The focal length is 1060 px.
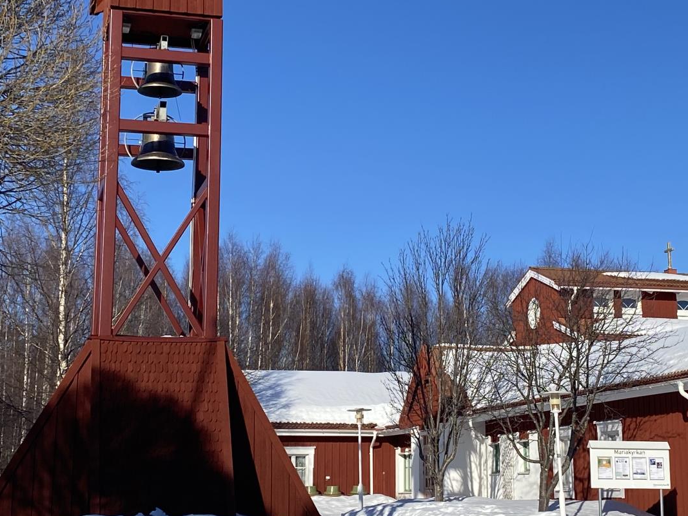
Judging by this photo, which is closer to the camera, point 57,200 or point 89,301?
point 57,200

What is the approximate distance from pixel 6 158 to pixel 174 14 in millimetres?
6246

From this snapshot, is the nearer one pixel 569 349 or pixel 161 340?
pixel 161 340

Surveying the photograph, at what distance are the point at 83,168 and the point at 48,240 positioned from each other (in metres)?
12.6

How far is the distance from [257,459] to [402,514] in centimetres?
694

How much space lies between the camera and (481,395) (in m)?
24.2

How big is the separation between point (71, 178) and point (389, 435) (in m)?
20.9

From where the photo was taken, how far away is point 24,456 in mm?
13389

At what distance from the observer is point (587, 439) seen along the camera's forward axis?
20.9m

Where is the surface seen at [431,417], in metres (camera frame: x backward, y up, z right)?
(-23.46, -3.55, 1.94)

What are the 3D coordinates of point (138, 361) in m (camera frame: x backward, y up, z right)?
(-13.98, -1.35, -2.68)

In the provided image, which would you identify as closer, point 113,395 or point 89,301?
point 113,395

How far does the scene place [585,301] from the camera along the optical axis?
20.0 metres

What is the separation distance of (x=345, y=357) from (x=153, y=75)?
4260 centimetres

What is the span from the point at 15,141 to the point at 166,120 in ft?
18.4

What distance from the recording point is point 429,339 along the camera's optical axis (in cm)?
2427

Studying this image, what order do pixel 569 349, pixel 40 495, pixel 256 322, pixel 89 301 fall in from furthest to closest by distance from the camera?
1. pixel 256 322
2. pixel 89 301
3. pixel 569 349
4. pixel 40 495

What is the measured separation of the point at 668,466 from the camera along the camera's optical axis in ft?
55.0

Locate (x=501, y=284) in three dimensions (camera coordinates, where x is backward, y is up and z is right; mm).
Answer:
(-47372, -1211, 7104)

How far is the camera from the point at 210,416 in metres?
13.9

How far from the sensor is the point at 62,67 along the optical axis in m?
10.2

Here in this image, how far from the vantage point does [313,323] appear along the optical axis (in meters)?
59.9

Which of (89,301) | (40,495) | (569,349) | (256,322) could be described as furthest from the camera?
(256,322)
